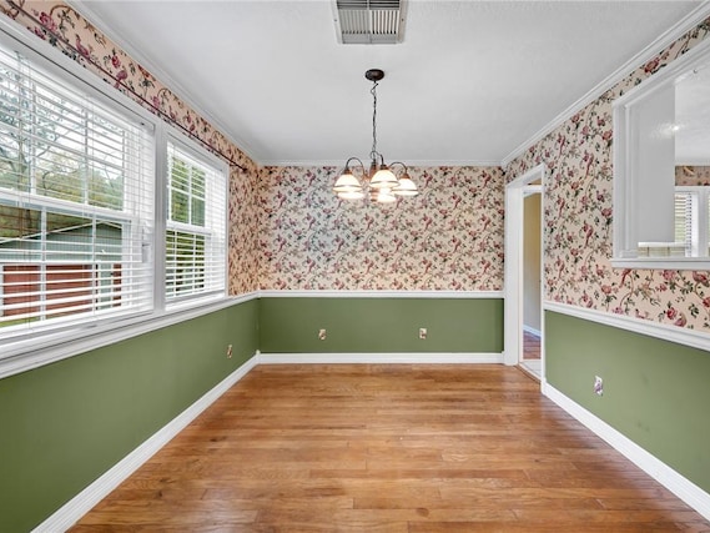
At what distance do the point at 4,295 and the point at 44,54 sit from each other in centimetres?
105

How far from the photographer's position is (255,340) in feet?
14.0

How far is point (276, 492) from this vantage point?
1926mm

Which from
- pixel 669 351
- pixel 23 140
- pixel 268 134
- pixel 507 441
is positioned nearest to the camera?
pixel 23 140

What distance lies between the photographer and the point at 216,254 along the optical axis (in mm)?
3386

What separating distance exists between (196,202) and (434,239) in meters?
2.64

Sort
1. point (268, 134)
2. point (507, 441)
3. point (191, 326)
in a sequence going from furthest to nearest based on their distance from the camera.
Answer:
1. point (268, 134)
2. point (191, 326)
3. point (507, 441)

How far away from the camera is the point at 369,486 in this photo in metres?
1.95

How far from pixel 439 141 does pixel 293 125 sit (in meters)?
1.46

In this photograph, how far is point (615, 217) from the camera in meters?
2.29

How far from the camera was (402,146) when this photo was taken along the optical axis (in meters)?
3.73

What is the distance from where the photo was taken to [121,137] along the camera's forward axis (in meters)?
2.13

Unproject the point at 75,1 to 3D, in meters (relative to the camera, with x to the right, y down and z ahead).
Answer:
(-1.32, -1.25, 1.74)

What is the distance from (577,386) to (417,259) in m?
2.14

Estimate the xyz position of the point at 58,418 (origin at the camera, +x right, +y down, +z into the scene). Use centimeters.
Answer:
(-134, 69, 167)

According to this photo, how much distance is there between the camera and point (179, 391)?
2648mm

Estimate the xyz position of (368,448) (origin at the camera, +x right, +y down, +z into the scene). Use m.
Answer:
(0.10, 1.20, 2.33)

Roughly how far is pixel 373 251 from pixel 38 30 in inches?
129

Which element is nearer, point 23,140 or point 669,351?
point 23,140

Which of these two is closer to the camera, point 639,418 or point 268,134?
point 639,418

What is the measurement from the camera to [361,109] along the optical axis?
9.26 ft

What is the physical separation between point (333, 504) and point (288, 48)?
98.4 inches

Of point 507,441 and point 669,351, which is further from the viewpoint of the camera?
point 507,441
